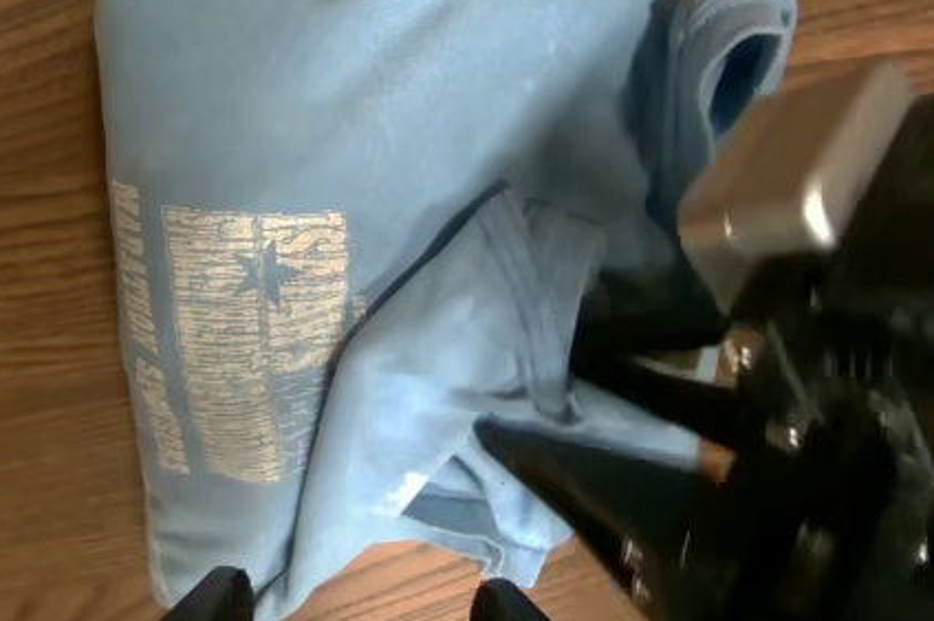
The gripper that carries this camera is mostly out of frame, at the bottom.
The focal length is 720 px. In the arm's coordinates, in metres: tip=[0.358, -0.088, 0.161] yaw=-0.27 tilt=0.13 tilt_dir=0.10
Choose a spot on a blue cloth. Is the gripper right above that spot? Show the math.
Blue cloth: at (335, 89)
Going straight down, the gripper lands at: (314, 299)
Error right in the image ≈ 0.007 m
Error up in the image ≈ 0.057 m
Image right, in the arm's axes = (cos(yaw), sin(yaw)) = (cos(-0.27), sin(-0.27)) = (0.964, -0.267)
Image up, in the arm's axes = (-sin(yaw), cos(yaw)) = (0.267, 0.964)
Move = error right · image right + error up · image up = 0.007 · (0.964, -0.267) + 0.057 · (0.267, 0.964) = (0.022, 0.053) m
Target = tip + move = (0.358, -0.088) + (0.022, 0.053) = (0.380, -0.035) m
Distance to move = √(0.022² + 0.053²) = 0.057 m
Lined up (within 0.02 m)? 0.057 ≥ 0.02, so no
